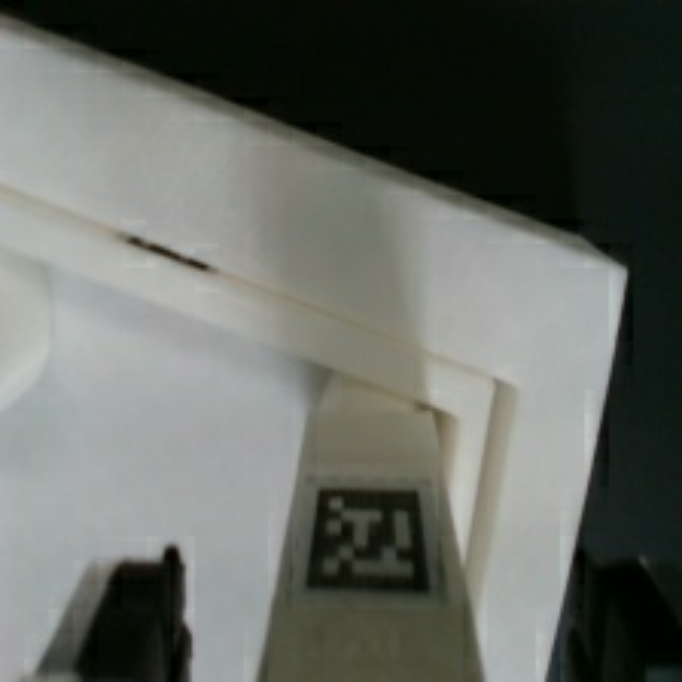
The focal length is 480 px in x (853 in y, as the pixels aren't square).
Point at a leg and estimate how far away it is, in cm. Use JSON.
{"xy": [372, 503], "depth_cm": 9.0}
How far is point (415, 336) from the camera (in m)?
0.112
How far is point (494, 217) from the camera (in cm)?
10.8
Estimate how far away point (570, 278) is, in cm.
10.8
